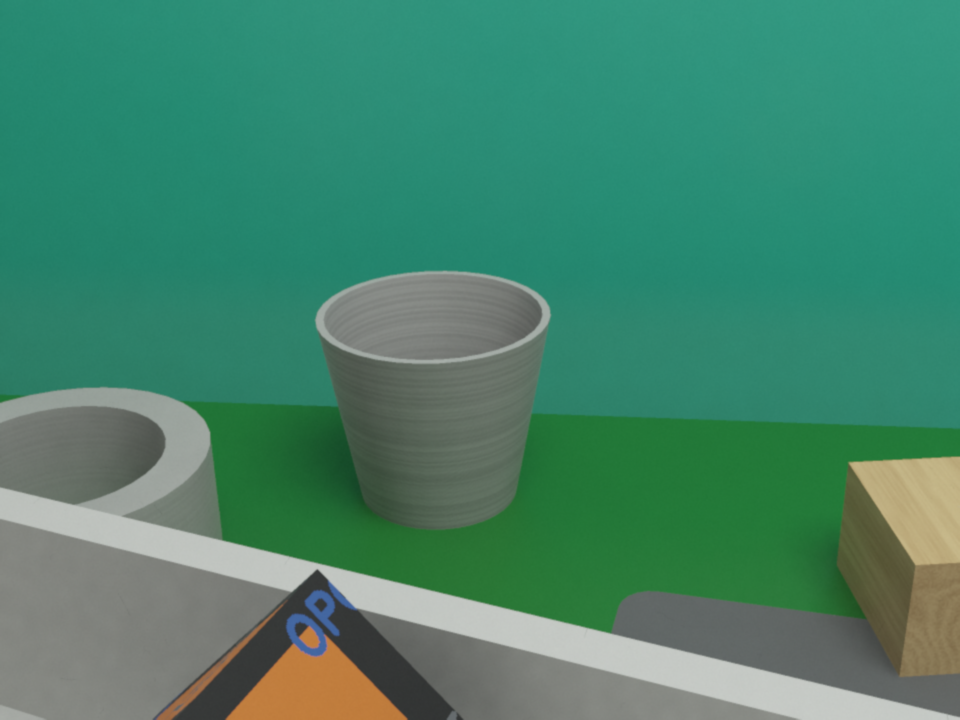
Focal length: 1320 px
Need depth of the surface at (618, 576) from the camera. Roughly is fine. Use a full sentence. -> The depth of the surface at (618, 576) is 48 cm.
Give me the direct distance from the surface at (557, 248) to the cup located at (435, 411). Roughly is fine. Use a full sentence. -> In the real scene, the surface at (557, 248) and the cup located at (435, 411) are separated by 21 cm, point to point.
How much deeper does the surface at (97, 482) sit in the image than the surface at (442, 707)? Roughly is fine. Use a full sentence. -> The camera's distance to the surface at (97, 482) is greater than its distance to the surface at (442, 707) by 22 cm.
